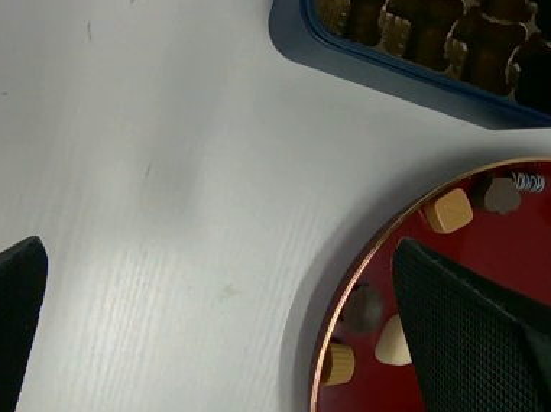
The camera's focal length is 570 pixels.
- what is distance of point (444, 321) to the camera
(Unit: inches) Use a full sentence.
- Measured from the camera, point (444, 321) is 4.7 inches away.
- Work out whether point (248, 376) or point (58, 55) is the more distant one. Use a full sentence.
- Measured from the camera, the farther of point (248, 376) and point (58, 55) is point (248, 376).
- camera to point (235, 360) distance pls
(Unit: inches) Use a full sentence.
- The camera is separated from point (235, 360) by 13.4 inches.
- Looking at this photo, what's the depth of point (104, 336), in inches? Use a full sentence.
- Point (104, 336) sits 12.4 inches from the camera.
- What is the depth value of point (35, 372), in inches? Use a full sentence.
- The depth of point (35, 372) is 11.9 inches.
